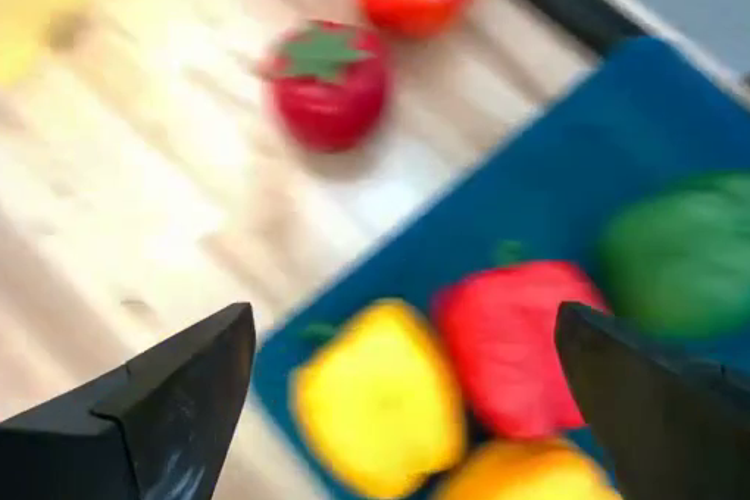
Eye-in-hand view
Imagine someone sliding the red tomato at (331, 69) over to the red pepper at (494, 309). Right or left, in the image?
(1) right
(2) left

1

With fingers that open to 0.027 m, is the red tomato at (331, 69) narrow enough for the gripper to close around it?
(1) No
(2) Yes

1

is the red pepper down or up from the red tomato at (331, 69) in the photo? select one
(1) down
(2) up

1

